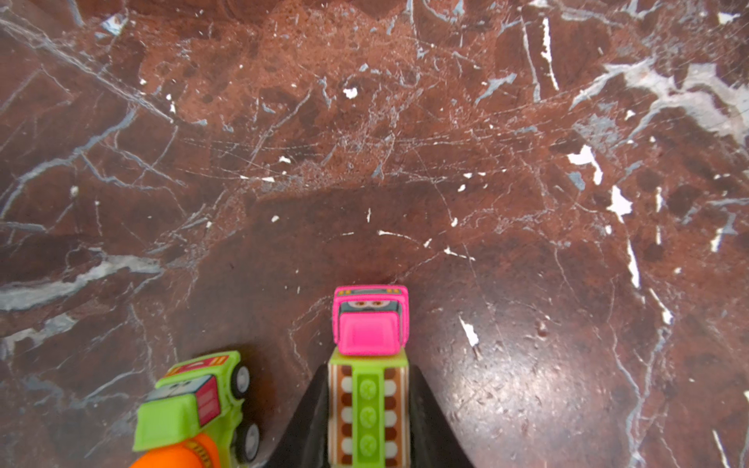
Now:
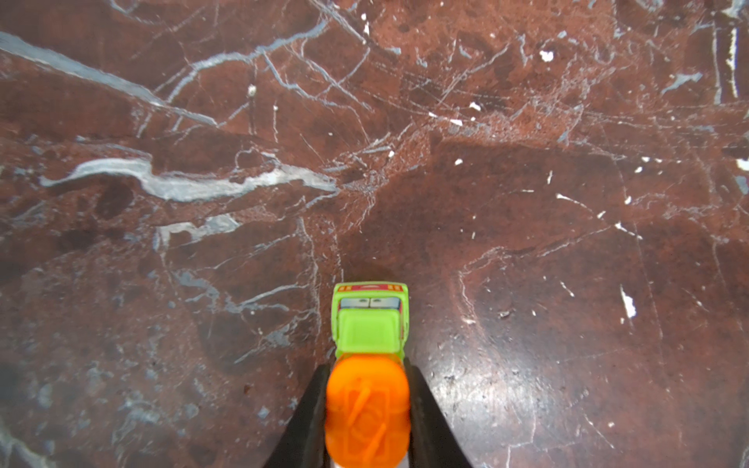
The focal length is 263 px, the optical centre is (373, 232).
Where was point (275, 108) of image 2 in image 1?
[97, 203]
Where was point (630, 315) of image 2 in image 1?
[472, 343]
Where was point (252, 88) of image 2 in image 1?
[74, 188]
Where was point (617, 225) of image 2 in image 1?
[446, 250]
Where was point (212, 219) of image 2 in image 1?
[50, 321]
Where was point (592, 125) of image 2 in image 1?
[406, 152]
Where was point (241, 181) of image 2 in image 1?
[73, 280]
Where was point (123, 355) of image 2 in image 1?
out of view
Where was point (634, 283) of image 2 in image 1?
[473, 308]
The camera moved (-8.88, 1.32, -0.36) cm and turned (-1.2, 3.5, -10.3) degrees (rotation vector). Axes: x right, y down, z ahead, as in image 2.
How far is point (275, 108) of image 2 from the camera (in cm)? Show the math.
Same point in image 1: (97, 203)
Lens distortion: small
Without the rotation = (97, 203) rotated by (1.2, -3.5, 10.3) degrees = (71, 141)
Shift in x = 71 − 275 = -204 px
Pixels from centre = 71 − 373 = -302 px
Depth = (focal length × move right − pixels from centre × move ahead) ÷ shift = (263 × (-8.88) − (-302) × (-0.36)) ÷ (-204) = (-2335.44 − 108.72) ÷ (-204) = -2444.16 ÷ (-204) = 12.0 cm
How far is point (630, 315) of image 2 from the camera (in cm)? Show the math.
Same point in image 1: (472, 343)
Lens distortion: small
Without the rotation = (472, 343) rotated by (1.2, -3.5, 10.3) degrees = (433, 349)
Shift in x = 433 − 630 = -197 px
Pixels from centre = 433 − 373 = 60 px
Depth = (focal length × move right − pixels from centre × move ahead) ÷ shift = (263 × (-8.88) − 60 × (-0.36)) ÷ (-197) = (-2335.44 − (-21.6)) ÷ (-197) = -2313.84 ÷ (-197) = 11.7 cm
